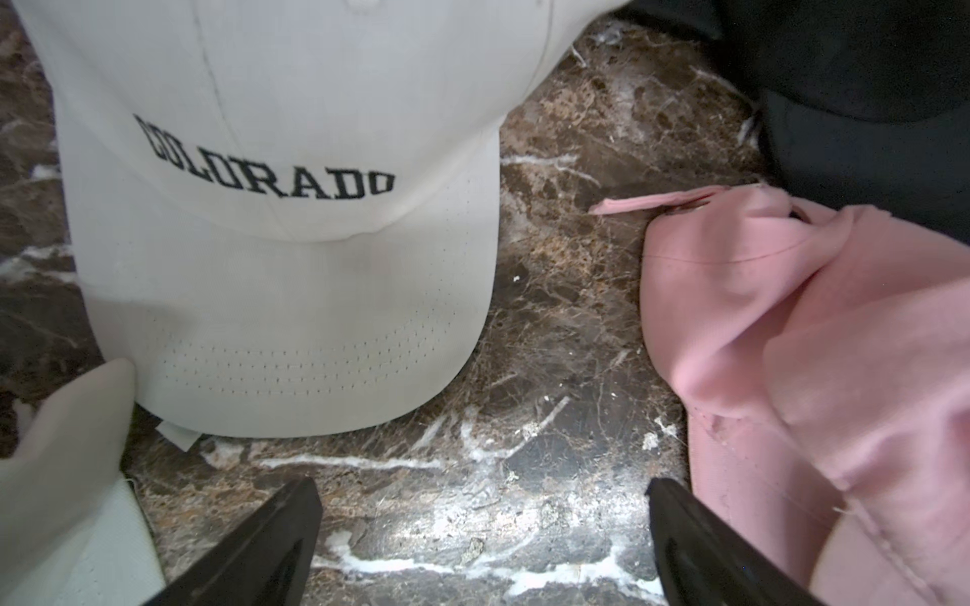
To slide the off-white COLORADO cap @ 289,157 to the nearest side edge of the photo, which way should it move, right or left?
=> left
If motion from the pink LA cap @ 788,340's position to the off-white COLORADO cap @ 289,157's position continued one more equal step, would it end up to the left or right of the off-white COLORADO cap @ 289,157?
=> left
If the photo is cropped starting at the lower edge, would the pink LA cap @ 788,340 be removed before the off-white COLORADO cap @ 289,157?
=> yes
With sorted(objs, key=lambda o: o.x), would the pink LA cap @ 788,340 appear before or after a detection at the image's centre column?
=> after
